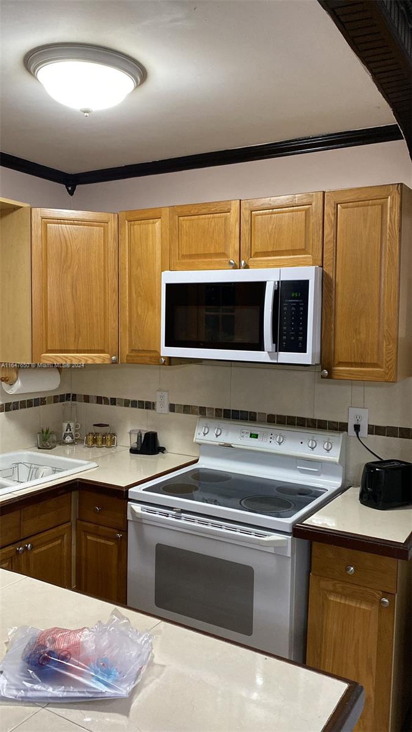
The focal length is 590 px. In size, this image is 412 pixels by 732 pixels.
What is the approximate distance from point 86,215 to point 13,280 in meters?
0.48

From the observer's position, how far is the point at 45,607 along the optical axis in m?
1.36

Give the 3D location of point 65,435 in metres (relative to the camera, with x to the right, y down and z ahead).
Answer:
(-0.79, 0.39, 3.31)

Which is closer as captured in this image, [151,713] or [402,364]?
[151,713]

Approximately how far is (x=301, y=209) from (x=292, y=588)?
1.47 m

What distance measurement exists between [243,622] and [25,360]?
154cm

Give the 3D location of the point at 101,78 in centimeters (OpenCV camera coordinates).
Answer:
(-35, -96, 195)

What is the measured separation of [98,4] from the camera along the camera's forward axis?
1.59m

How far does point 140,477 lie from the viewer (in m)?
2.67

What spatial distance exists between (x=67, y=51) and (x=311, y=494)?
1881 mm

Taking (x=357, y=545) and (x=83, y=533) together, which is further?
(x=83, y=533)

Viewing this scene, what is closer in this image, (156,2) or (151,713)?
(151,713)

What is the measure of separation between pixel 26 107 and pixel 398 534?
214 centimetres

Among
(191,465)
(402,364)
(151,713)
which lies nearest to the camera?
(151,713)

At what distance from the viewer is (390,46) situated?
4.05 feet

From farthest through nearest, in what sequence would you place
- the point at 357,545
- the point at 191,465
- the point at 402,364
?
1. the point at 191,465
2. the point at 402,364
3. the point at 357,545

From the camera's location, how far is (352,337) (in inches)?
91.4

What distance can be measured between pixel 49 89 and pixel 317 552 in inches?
73.3

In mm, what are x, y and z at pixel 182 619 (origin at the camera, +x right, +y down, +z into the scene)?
(-93, 1018, 2354)

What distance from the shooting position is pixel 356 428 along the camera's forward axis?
2.60 meters

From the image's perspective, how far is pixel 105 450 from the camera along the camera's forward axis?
10.5ft

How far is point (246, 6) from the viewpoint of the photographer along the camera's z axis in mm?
1584

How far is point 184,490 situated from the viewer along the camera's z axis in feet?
8.29
